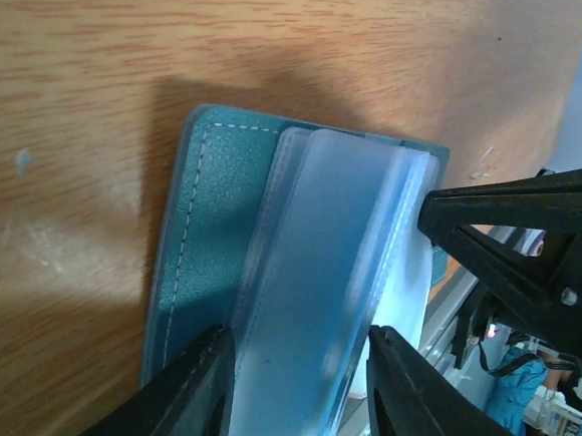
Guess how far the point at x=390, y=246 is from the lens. It's roughly 9.6 cm from the lens.
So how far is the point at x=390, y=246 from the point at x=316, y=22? The distance is about 5.9 cm.
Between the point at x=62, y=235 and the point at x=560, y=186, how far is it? 17.0 cm or so.
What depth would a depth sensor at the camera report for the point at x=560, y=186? I'd say 15.3 cm.
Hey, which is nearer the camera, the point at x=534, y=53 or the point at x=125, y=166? Pretty sure it's the point at x=125, y=166.
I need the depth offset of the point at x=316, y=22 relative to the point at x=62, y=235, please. About 3.2 cm further away.
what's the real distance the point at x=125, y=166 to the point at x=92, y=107 That's roughly 1.2 cm.
